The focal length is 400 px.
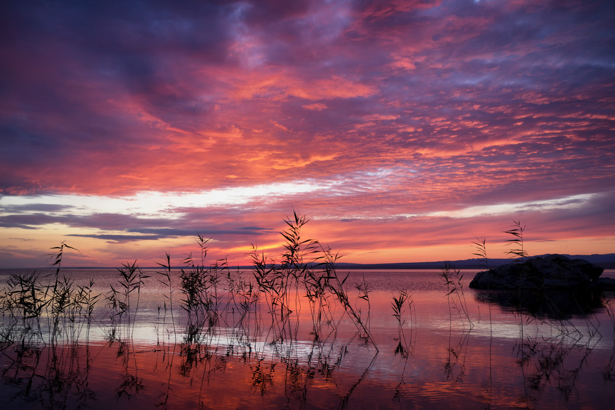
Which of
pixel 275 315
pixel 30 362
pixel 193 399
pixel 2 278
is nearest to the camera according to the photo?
pixel 193 399

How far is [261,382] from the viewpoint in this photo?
30.0ft

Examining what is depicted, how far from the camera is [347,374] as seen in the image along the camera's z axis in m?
9.85

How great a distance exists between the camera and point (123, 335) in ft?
50.5

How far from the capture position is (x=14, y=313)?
2259cm

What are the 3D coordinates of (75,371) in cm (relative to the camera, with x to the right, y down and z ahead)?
(-591, 423, 1006)

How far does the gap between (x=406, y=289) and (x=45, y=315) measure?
33.8m

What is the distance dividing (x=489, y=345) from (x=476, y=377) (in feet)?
14.7

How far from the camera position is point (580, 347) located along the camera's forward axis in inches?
520

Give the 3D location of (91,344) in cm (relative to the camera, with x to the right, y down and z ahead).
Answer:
(-747, 482, 1367)

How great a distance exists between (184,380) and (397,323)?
38.2 feet

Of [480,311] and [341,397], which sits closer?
[341,397]

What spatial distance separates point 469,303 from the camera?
28.8 meters

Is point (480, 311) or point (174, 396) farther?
point (480, 311)

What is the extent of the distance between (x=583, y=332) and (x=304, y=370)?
12.9 m

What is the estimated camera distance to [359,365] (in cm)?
1076

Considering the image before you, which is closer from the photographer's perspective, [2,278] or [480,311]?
[480,311]

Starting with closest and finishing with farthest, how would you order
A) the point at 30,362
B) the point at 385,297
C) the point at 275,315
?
the point at 30,362 < the point at 275,315 < the point at 385,297

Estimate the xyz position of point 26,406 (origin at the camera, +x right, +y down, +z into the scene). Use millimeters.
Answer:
(-5415, 3870, 7605)

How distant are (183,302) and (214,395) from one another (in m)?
23.9

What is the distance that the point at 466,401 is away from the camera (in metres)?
7.93

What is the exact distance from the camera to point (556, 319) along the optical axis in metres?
20.2

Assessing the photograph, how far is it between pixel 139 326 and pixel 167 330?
1.81 metres
